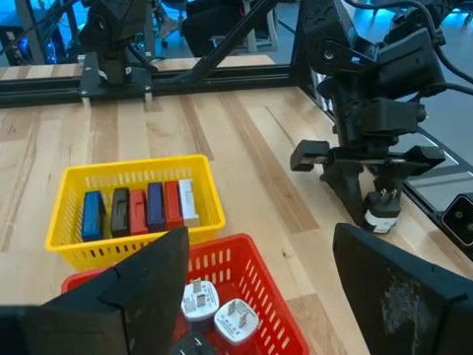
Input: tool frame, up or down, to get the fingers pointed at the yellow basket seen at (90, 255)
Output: Shift down.
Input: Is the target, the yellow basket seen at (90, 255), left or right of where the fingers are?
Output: Hmm, left.
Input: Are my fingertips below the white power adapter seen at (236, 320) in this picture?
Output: No.
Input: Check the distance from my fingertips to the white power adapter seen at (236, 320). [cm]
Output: roughly 16cm
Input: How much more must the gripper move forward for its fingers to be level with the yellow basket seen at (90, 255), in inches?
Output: Approx. 6in.
